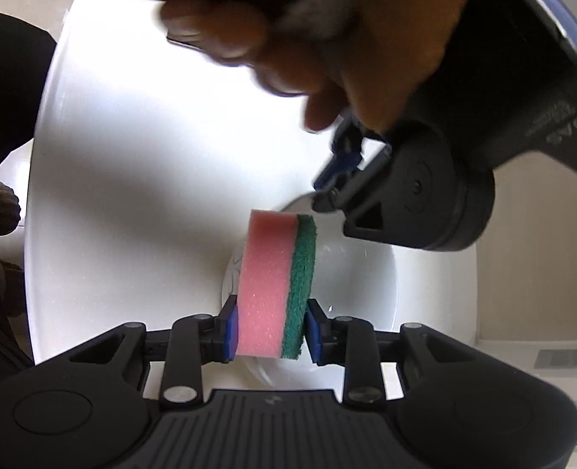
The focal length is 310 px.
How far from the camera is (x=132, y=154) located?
0.153m

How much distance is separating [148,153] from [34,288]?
0.096 metres

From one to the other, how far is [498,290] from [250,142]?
1.669 feet

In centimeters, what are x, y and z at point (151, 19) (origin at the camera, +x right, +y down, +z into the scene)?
(-8.9, -14.4, 16.0)

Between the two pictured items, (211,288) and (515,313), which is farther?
(515,313)

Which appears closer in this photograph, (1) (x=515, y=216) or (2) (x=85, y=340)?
(2) (x=85, y=340)

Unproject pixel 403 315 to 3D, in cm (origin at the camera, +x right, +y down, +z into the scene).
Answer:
(12.0, 8.4, 30.8)

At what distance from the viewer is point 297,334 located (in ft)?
0.400

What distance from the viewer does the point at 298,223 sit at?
0.426 ft

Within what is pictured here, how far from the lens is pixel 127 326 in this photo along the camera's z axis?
0.082 metres

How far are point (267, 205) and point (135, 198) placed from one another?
8.7 centimetres

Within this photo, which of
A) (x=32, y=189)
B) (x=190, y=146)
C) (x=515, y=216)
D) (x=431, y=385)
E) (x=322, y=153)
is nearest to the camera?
(x=431, y=385)

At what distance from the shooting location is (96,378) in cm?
5.4

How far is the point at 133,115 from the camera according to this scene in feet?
0.506

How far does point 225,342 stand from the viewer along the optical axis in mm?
96

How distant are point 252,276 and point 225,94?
13.4 cm

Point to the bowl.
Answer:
(363, 285)

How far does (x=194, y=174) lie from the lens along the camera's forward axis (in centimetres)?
17.7
